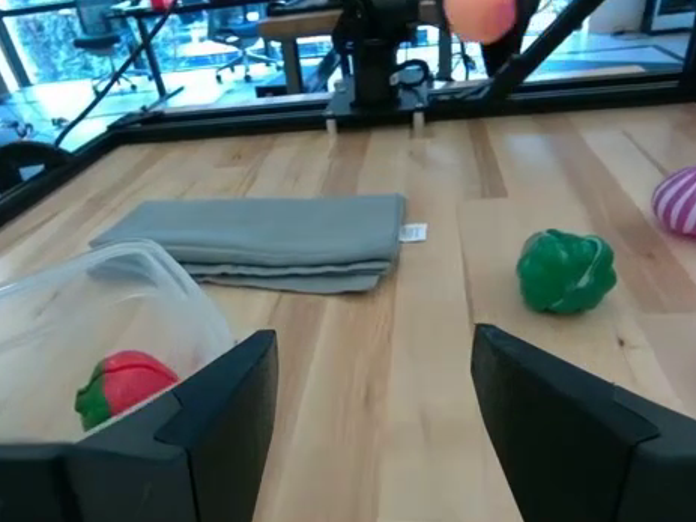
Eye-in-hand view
**hey, could you tell me where the pepper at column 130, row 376 is compared to the gripper's fingertips? i'd like x, y, z in centimetres, with the camera's axes being x right, y down, z forward.**
(-9.8, 3.1, 10.8)

